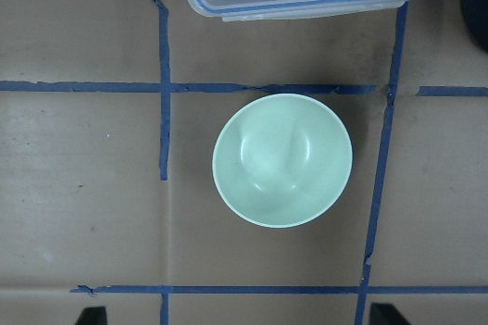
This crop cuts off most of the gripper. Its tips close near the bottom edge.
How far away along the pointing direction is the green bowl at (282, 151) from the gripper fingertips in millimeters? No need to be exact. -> roughly 308 millimetres
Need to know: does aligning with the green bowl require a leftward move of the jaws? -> no
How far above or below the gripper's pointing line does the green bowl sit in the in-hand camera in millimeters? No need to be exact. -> up 39 millimetres
